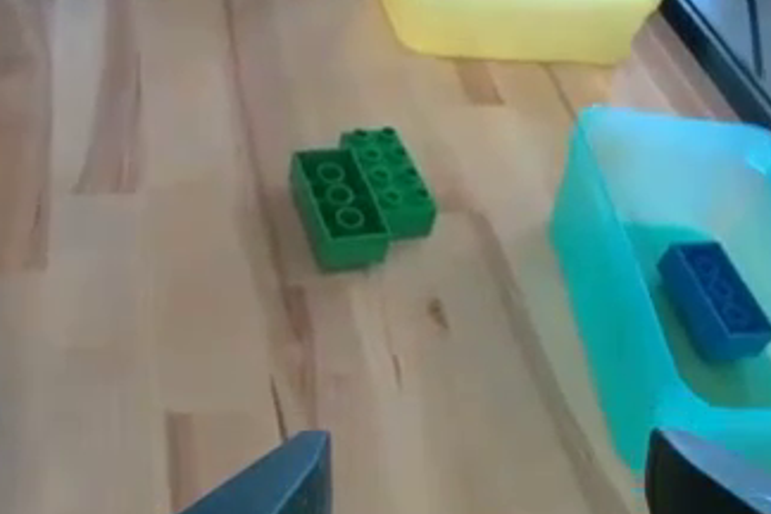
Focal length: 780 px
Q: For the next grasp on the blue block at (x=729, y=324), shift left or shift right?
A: Right, that's it.
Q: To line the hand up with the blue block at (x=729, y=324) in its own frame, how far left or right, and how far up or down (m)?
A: It's 0.133 meters to the right and 0.071 meters down in the gripper's frame.
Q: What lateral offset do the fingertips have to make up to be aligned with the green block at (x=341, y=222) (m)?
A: I'd say 0.056 meters to the left.
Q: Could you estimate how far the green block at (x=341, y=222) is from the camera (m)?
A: That's 0.364 meters.
